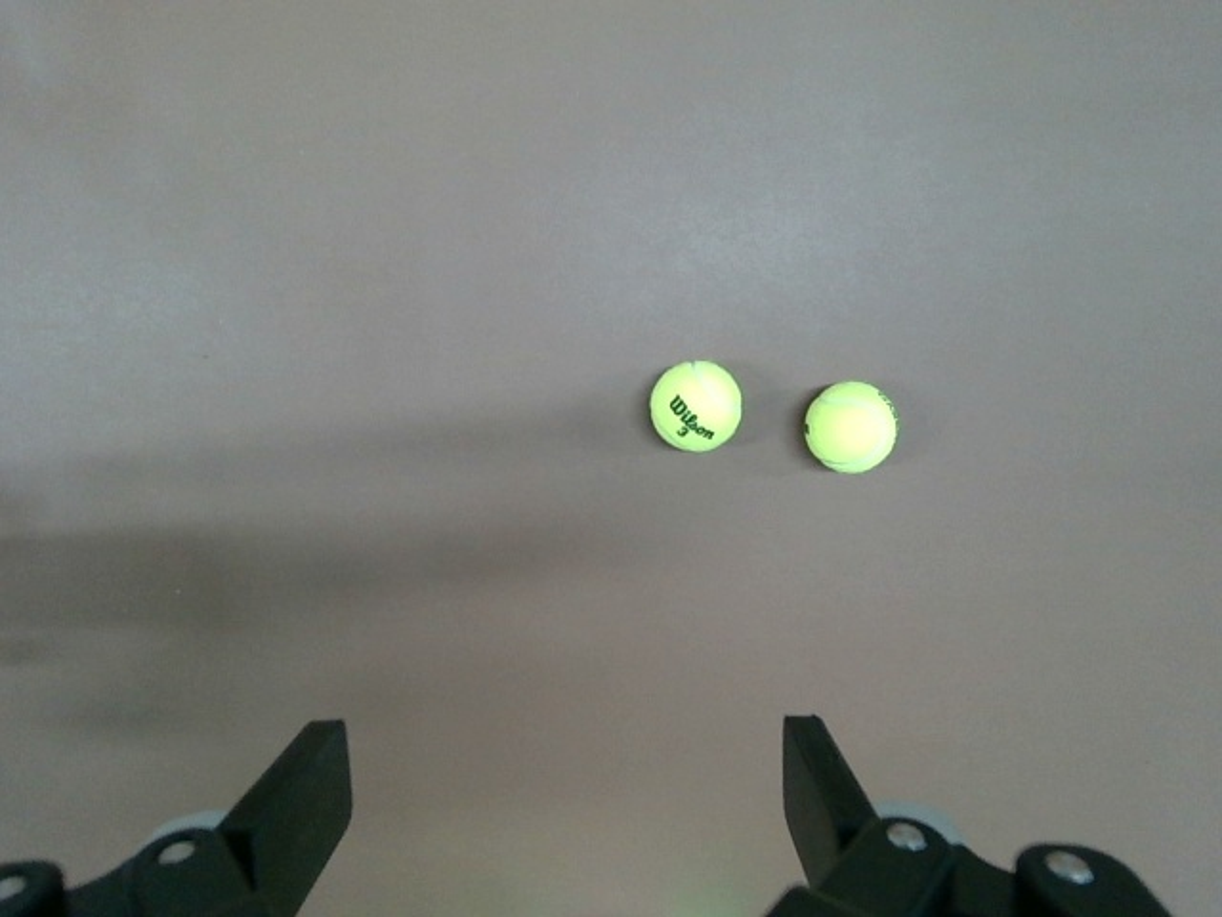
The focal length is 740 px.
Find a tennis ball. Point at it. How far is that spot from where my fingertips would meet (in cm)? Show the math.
Where the fingertips would meet: at (566, 730), depth ~ 16.4 cm
Tennis ball: at (697, 400), depth ~ 52.3 cm
Ahead = object depth - fingertip depth = 52.3 - 16.4 = 35.9 cm
Right of the fingertips ~ 6.9 cm
Down from the fingertips ~ -10.3 cm
Straight-line distance = sqrt(ahead**2 + right**2 + down**2) = sqrt(35.9**2 + 6.9**2 + (-10.3)**2) = 38.0 cm
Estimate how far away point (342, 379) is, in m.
0.588
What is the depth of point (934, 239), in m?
0.556
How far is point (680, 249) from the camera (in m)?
0.563
